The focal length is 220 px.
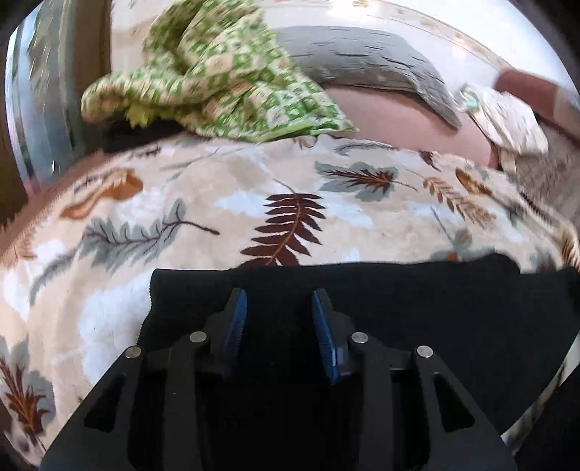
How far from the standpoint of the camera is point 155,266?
0.490 ft

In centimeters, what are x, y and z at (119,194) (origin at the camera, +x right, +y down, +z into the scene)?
(-19.7, -5.3, 22.1)

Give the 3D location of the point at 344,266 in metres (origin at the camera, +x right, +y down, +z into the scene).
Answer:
(0.043, 0.020, 0.142)

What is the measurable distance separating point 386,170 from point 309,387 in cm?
34.9

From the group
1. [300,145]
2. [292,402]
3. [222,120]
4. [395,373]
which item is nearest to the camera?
[395,373]

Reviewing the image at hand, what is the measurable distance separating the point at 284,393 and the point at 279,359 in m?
0.018

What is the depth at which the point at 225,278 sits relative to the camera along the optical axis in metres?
0.129

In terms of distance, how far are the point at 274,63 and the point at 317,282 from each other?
0.532 meters

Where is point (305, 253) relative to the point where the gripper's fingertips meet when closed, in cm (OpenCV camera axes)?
(2.1, -2.2, 4.5)

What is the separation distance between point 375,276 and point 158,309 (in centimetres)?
13.5

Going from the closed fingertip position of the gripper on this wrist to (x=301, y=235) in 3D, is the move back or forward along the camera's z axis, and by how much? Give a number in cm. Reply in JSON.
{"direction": "forward", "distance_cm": 6.2}

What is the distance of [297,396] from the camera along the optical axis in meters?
0.085

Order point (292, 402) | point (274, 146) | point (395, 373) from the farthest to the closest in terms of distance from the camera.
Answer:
point (274, 146), point (292, 402), point (395, 373)

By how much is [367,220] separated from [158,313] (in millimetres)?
199

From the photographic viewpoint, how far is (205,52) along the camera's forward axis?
12.13 inches

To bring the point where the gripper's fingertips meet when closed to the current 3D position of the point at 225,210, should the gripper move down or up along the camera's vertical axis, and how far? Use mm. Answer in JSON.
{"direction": "up", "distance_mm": 57}

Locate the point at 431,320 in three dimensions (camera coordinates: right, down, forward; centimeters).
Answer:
(9.4, 5.1, 10.7)

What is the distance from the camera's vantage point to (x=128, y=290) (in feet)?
0.426

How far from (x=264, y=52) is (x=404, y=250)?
54.8 centimetres

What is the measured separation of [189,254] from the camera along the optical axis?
15.4 cm

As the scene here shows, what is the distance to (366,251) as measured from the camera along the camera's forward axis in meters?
0.179

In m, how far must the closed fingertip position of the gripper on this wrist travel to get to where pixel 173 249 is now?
0.088

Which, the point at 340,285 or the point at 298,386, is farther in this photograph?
the point at 340,285

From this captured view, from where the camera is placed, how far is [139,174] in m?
0.275

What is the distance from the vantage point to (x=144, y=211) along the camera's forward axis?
0.210 m

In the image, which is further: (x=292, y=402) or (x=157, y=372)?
(x=292, y=402)
